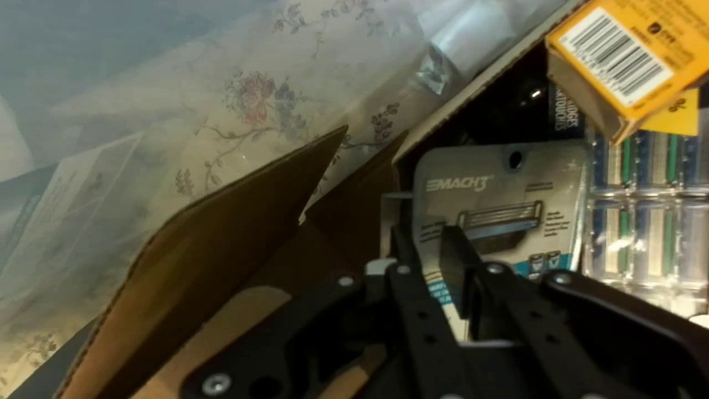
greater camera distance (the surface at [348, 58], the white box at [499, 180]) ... The surface at [348, 58]
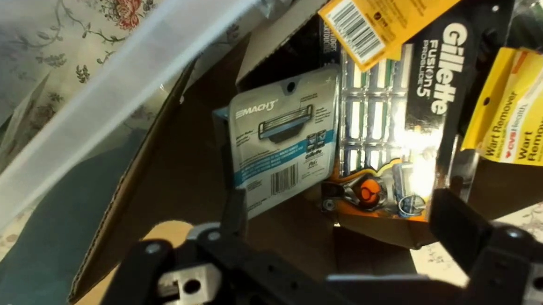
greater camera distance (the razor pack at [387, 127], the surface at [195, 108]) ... The surface at [195, 108]
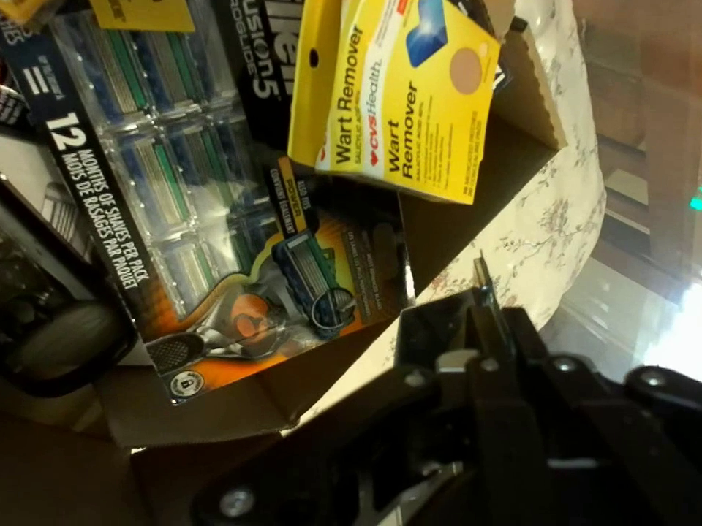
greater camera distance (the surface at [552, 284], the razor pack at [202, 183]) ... The surface at [552, 284]
